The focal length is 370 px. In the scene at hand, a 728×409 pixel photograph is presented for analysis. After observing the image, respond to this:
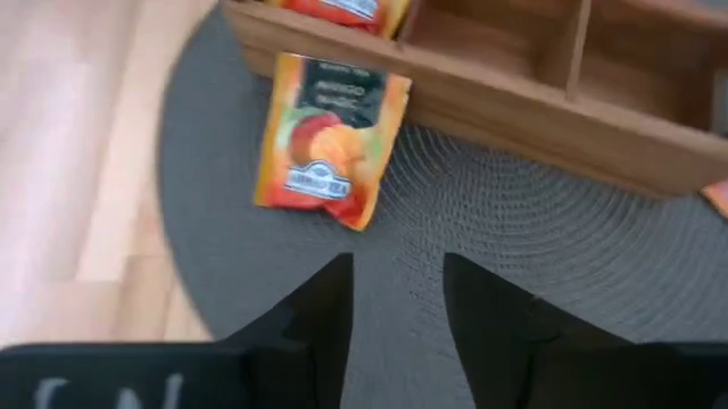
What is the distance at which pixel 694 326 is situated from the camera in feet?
0.60

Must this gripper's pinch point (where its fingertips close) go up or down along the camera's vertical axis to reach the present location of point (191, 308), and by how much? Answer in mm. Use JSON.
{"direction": "down", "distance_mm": 29}

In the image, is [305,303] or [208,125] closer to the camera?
[305,303]

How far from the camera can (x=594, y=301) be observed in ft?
0.60

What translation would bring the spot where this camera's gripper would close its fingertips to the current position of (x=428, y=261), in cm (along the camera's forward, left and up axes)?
(7.6, -2.1, -0.8)

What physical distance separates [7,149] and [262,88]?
0.14 metres

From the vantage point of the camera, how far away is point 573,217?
19.6cm

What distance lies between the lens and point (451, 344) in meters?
0.17

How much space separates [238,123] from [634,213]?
22.2 centimetres

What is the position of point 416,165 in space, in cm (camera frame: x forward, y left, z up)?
(20.1, -2.7, 2.3)

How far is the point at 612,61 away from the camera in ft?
0.68

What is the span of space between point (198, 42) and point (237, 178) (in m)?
0.09

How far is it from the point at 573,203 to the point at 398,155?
0.10 meters

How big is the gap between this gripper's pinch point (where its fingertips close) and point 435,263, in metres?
0.08

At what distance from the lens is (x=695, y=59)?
0.625 feet

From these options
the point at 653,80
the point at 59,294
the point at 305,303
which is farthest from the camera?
the point at 653,80

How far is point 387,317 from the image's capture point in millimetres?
177

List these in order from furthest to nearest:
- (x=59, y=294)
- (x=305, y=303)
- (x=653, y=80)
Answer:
(x=653, y=80) → (x=59, y=294) → (x=305, y=303)

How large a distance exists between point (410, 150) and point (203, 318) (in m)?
0.14

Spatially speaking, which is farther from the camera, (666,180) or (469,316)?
(666,180)

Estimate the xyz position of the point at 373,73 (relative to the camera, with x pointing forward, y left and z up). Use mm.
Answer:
(175, -3, 64)

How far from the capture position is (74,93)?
207 millimetres

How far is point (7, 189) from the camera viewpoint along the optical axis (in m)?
0.19

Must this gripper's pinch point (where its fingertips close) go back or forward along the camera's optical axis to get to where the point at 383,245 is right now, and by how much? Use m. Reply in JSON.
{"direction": "forward", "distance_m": 0.078}

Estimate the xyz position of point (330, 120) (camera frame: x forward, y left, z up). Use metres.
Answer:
(0.179, 0.018, 0.042)

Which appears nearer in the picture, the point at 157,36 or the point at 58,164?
the point at 58,164

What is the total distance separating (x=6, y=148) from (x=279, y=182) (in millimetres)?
152
